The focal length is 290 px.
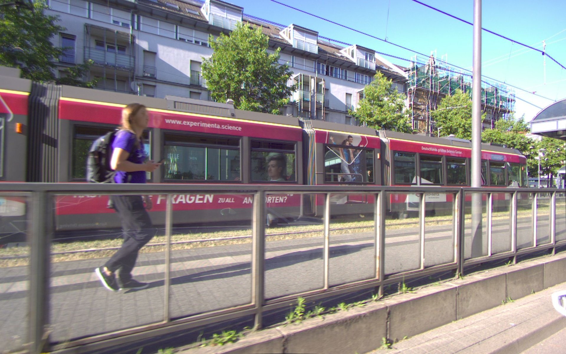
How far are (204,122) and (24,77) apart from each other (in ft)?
12.1

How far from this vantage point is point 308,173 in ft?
30.0

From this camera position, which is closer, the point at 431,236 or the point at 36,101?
the point at 431,236

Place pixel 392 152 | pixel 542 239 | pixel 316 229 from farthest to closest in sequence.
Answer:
1. pixel 392 152
2. pixel 316 229
3. pixel 542 239

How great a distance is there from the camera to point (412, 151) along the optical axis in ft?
38.4

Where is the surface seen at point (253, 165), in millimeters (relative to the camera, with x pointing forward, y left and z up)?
(8214, 896, 371)

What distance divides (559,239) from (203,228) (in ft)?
23.8

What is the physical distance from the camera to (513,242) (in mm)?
3931

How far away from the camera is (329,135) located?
9629 mm

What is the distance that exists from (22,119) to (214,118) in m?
3.90

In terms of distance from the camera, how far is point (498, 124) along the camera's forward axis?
47.3 m

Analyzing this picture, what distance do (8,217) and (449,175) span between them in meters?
14.8

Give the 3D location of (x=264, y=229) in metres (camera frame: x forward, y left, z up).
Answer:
(7.78, 0.56, -1.30)

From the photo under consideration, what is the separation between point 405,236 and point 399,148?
7.18 m

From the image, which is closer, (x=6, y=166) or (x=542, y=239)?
(x=542, y=239)

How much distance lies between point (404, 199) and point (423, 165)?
1.77 meters

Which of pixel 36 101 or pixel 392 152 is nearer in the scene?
pixel 36 101

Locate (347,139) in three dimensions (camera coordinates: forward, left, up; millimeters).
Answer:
(9989, -2139, 1322)

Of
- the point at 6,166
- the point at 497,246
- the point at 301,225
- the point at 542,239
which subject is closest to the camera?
the point at 497,246

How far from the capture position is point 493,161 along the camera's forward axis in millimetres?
15186

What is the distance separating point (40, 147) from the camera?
589cm

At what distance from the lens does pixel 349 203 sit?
10.00 metres

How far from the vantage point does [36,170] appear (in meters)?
5.84
